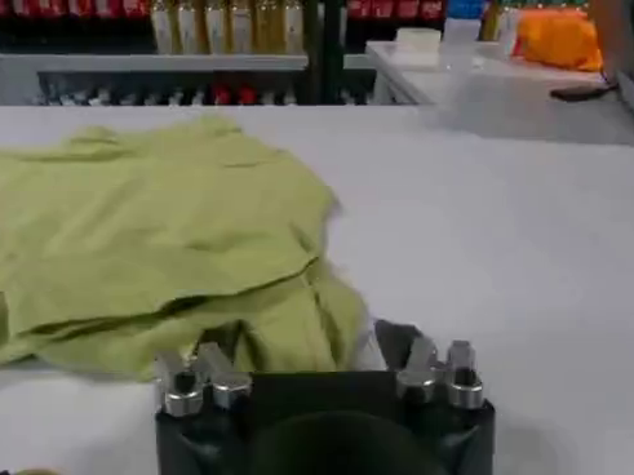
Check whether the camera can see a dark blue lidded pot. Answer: No
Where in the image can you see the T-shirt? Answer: (115, 220)
